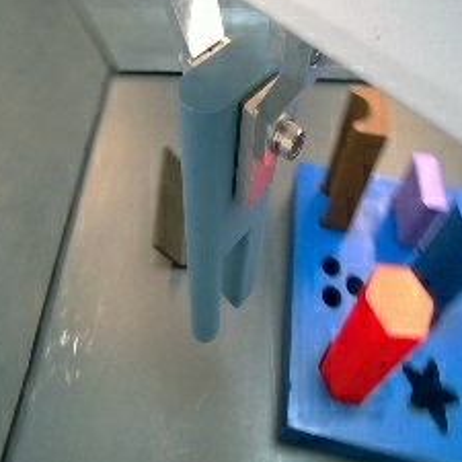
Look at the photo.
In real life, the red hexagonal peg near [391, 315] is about ten centimetres long.
